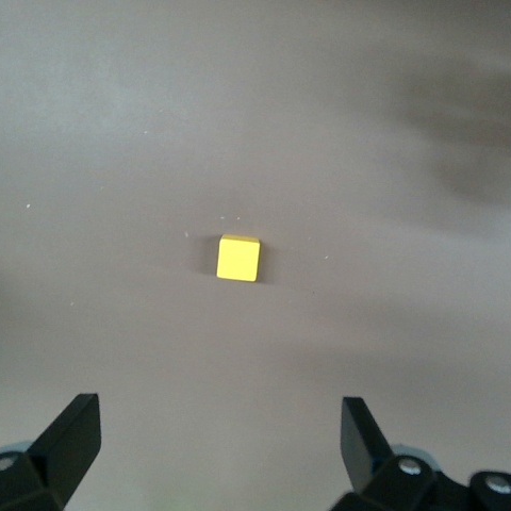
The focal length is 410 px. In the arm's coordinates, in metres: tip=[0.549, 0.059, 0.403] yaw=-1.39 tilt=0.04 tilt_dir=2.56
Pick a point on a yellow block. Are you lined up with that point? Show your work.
Yellow block: at (240, 259)
Spot straight below the gripper: (249, 263)
Gap right in the image ≈ -0.011 m
Gap up in the image ≈ 0.005 m
Image right, in the arm's axes = (cos(yaw), sin(yaw)) = (cos(-1.39), sin(-1.39)) = (0.180, -0.984)
Image up, in the arm's axes = (-sin(yaw), cos(yaw)) = (0.984, 0.180)
Move = gap right · image right + gap up · image up = -0.011 · (0.180, -0.984) + 0.005 · (0.984, 0.180) = (0.003, 0.012) m
New position = tip + move = (0.549, 0.059) + (0.003, 0.012) = (0.552, 0.071) m
Length of the move = √(0.003² + 0.012²) = 0.012 m
Lined up (within 0.02 m)? 0.012 < 0.02, so yes
